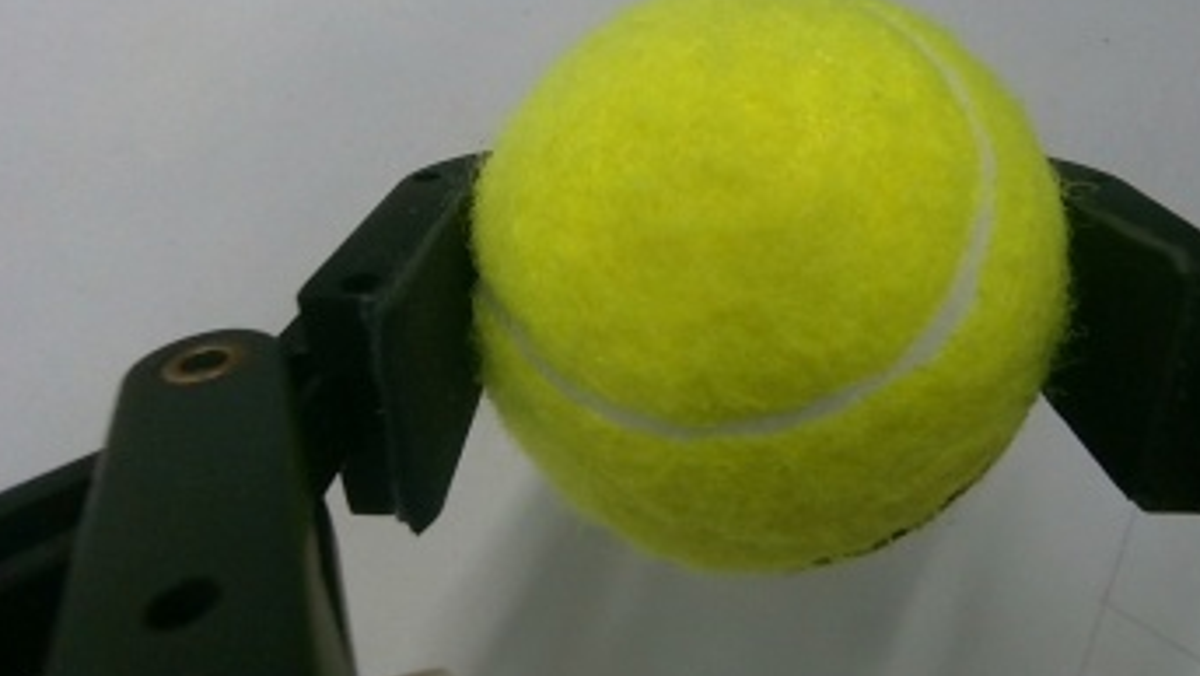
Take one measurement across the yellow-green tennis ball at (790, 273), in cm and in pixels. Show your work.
Real span ≈ 6.6 cm
Edge pixels: (481, 273), (1065, 273)
Apparent span = 1065 − 481 = 584 px
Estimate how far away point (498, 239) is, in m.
0.087
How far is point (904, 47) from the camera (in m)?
0.083
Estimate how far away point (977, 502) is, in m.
0.147
